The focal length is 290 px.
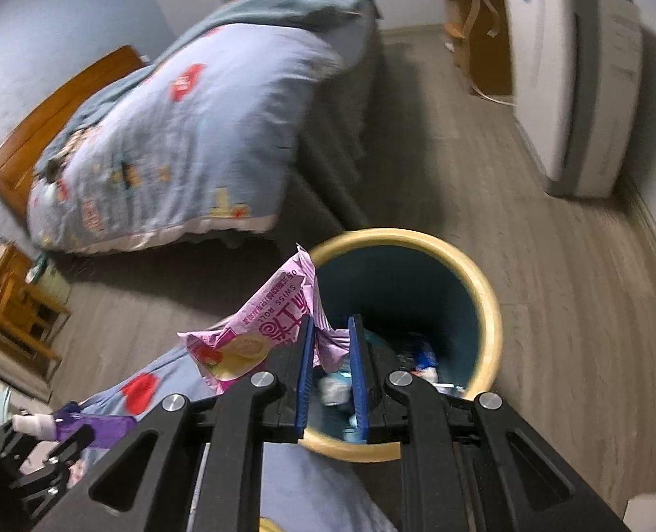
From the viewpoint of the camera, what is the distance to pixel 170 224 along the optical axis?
48.7 cm

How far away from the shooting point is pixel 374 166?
860 millimetres

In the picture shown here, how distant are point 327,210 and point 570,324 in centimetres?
53.1

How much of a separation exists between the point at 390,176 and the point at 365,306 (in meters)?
0.515

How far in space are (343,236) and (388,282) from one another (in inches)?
3.71

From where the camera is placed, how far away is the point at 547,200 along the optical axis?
0.580m

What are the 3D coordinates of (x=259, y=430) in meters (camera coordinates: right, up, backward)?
(-0.018, -0.044, -0.067)

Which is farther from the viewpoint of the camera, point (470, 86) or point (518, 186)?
point (470, 86)

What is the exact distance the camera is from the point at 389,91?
1.180 meters

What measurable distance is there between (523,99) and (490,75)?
37.6 centimetres

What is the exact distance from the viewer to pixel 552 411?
0.341 m

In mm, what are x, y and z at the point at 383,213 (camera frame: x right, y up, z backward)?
(143, 136, -734)

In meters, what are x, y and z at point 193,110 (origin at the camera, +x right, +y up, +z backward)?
(-0.193, 0.220, -0.334)

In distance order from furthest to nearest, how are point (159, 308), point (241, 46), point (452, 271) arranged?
1. point (159, 308)
2. point (241, 46)
3. point (452, 271)

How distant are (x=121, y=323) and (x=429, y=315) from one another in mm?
1007

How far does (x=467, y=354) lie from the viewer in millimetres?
304

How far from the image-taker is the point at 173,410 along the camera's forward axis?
0.208 feet

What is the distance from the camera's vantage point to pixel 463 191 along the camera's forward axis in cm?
68.9

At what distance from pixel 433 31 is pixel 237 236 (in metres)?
2.667

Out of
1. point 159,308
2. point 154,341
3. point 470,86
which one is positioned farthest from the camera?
point 470,86

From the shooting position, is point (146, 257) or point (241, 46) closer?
point (241, 46)

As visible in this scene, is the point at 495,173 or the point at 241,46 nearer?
the point at 241,46

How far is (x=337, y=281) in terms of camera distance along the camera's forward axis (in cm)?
38.2
